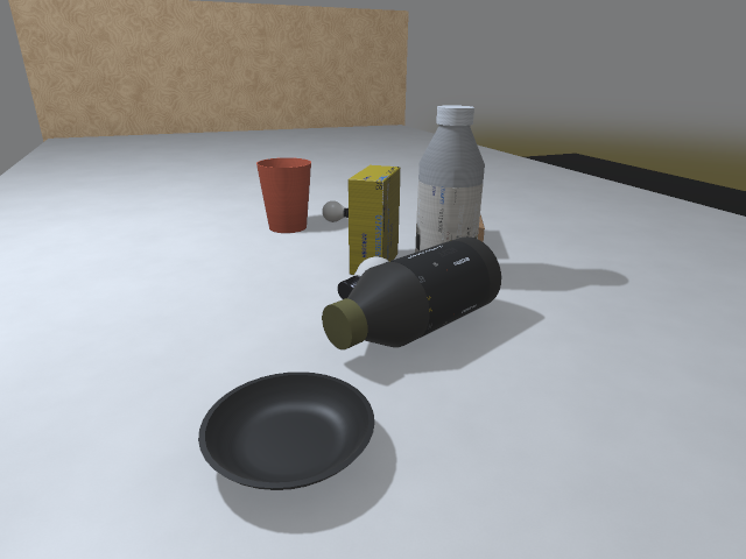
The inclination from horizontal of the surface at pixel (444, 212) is 90 deg.
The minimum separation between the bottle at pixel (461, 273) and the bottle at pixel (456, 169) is 1.4 cm.
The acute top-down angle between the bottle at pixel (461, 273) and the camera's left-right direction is 42 deg.
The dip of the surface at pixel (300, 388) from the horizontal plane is 46 deg.
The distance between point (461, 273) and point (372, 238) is 11.7 cm.
